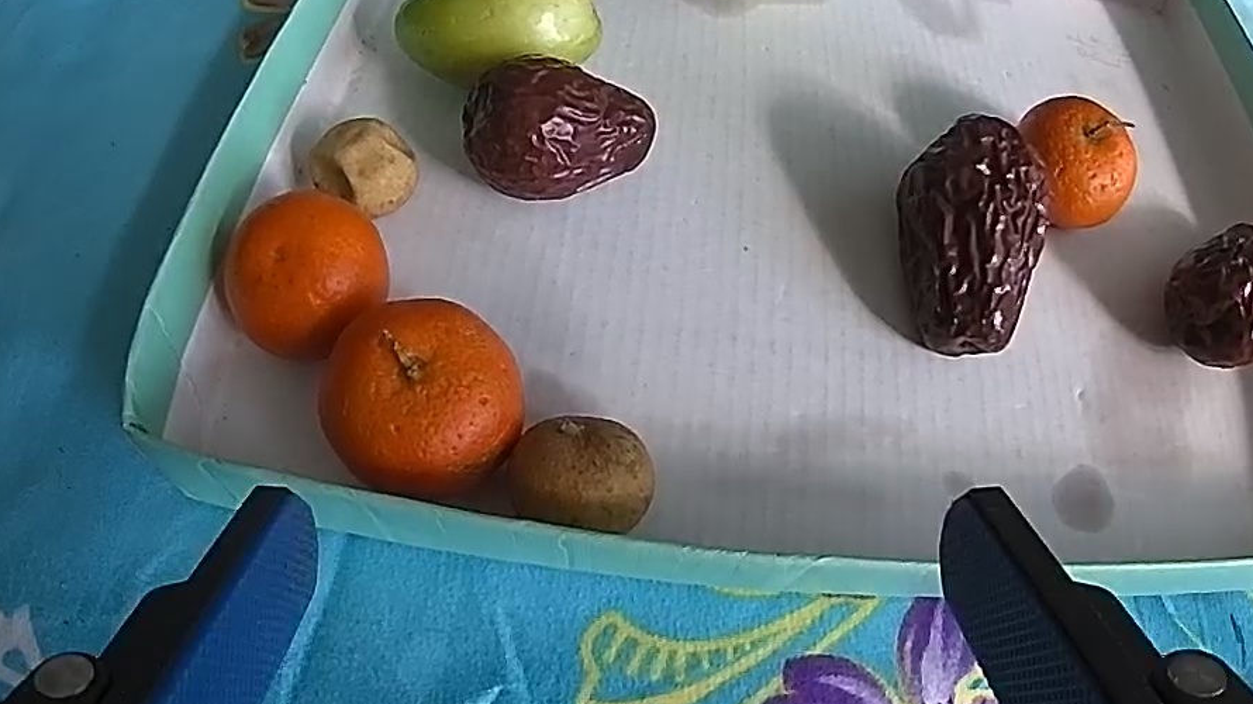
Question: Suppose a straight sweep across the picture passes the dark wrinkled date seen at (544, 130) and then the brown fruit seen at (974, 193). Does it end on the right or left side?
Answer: Right.

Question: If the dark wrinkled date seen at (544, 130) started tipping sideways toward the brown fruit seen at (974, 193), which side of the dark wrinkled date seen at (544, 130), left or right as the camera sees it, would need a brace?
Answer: Right.

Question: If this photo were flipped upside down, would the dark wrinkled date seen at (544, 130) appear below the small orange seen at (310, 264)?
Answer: Yes.

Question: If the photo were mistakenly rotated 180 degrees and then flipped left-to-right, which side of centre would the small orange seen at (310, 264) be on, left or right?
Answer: Left.

